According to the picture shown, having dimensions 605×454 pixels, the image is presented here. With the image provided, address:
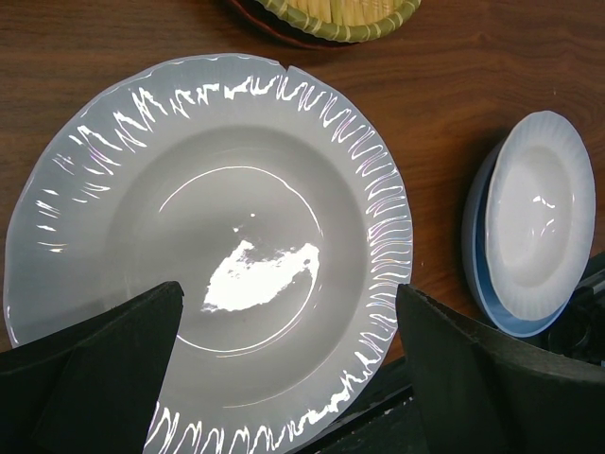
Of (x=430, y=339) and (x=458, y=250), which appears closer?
(x=430, y=339)

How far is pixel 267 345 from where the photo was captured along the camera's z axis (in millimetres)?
220

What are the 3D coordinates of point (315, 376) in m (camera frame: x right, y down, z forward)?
(0.004, 0.087, 0.217)

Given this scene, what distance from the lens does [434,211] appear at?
306 mm

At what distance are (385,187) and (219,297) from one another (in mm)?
117

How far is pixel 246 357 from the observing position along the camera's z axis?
212 mm

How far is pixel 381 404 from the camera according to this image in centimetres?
29.3

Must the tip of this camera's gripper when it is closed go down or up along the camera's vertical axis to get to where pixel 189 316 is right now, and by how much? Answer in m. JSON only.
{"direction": "down", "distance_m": 0.022}

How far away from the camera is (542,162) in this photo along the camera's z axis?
1.117ft

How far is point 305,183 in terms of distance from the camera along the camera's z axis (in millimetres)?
221

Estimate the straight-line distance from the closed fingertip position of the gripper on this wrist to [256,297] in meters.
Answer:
0.076

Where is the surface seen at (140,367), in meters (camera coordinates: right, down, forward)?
(-0.051, 0.041, 0.110)

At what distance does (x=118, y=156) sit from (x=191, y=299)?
84 millimetres

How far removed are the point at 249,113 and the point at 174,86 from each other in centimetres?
3.7

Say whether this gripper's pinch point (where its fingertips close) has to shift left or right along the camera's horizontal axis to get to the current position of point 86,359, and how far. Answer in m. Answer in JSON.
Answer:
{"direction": "left", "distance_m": 0.043}

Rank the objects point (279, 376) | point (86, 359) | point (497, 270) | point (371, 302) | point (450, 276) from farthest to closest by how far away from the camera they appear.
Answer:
point (450, 276) → point (497, 270) → point (371, 302) → point (279, 376) → point (86, 359)

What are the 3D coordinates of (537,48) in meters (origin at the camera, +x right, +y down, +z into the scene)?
(0.232, -0.184, 0.369)

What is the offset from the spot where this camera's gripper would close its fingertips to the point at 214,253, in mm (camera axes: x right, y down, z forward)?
(-44, -11, 57)

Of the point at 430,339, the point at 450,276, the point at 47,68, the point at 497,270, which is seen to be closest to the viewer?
the point at 430,339

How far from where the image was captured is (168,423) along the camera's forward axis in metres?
0.172

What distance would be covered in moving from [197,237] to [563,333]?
42.9cm

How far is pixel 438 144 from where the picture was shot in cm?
30.4

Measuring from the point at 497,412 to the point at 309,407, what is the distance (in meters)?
0.160

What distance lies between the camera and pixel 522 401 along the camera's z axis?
0.062 m

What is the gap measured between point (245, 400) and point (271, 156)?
0.440 ft

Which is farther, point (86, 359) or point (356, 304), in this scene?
point (356, 304)
